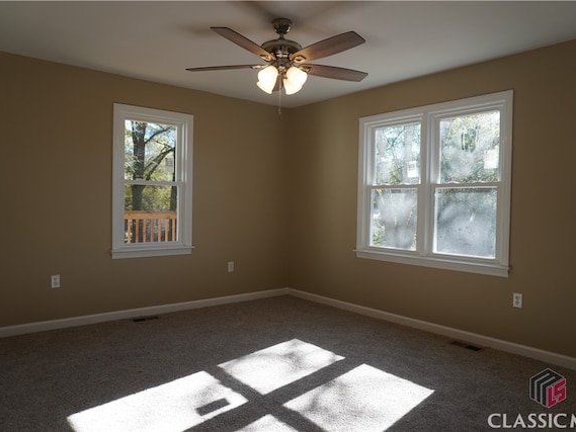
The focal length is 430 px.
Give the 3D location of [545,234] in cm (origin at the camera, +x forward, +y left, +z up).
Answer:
(337, -202, -14)

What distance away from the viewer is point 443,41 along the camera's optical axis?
3308 millimetres

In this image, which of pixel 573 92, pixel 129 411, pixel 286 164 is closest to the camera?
pixel 129 411

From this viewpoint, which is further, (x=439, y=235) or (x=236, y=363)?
(x=439, y=235)

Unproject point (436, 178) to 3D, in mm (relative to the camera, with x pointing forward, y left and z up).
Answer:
(4124, -1429, 360)

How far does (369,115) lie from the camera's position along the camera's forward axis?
467 cm

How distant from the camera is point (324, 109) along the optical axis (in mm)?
5202

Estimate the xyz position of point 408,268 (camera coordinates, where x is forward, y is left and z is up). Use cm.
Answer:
(433, -121, -53)

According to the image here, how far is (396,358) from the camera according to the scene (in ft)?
11.1

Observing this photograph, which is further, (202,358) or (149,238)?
(149,238)

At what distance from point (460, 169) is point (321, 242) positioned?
1926 millimetres

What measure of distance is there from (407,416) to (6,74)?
410 centimetres

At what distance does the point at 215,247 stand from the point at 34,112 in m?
2.27

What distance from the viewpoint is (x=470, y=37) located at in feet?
10.5

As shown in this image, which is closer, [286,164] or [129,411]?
[129,411]

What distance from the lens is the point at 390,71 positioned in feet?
13.3

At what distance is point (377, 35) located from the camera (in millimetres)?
3222

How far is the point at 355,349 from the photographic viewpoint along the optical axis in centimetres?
359

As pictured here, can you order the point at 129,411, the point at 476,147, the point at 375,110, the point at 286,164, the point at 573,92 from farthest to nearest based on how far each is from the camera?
the point at 286,164 → the point at 375,110 → the point at 476,147 → the point at 573,92 → the point at 129,411

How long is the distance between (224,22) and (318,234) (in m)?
2.91

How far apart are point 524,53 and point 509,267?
1749 millimetres

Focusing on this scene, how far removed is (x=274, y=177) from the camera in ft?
18.4

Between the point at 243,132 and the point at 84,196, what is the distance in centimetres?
199
